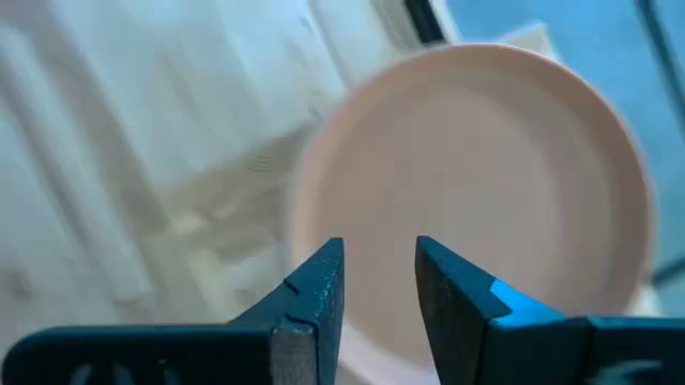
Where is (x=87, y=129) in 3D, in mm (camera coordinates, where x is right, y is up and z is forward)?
(-257, 62, 336)

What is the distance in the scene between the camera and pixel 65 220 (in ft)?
1.105

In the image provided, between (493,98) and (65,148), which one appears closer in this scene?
(493,98)

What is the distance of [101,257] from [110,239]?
2.0cm

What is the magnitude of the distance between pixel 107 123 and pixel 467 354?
0.389 metres

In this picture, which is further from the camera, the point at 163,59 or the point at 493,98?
the point at 163,59

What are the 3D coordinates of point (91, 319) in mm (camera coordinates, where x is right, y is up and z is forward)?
(-258, -126, 343)

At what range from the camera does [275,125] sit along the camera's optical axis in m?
0.360

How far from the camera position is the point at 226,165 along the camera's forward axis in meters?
0.355

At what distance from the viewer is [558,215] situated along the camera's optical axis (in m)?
0.189

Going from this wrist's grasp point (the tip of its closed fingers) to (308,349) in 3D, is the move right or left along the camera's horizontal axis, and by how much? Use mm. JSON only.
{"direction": "left", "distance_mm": 16}

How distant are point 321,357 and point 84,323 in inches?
15.52

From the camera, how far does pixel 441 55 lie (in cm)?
16.5

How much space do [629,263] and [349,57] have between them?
0.300 m

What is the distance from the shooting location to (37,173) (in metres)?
0.332

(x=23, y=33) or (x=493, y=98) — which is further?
(x=23, y=33)

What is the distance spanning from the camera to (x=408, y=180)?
192 millimetres

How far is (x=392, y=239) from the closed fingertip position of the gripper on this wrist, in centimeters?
8.9

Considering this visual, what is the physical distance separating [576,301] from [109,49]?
436 mm

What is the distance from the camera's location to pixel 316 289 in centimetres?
7.0

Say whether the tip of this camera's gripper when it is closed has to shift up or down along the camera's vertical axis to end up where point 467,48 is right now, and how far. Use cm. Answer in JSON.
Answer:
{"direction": "up", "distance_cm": 8.7}

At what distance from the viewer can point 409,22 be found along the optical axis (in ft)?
1.226

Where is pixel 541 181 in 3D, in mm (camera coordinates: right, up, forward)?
(106, 7, 189)

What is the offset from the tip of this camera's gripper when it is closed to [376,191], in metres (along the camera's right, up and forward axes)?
(0.005, 0.019, 0.080)

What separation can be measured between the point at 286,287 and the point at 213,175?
312mm
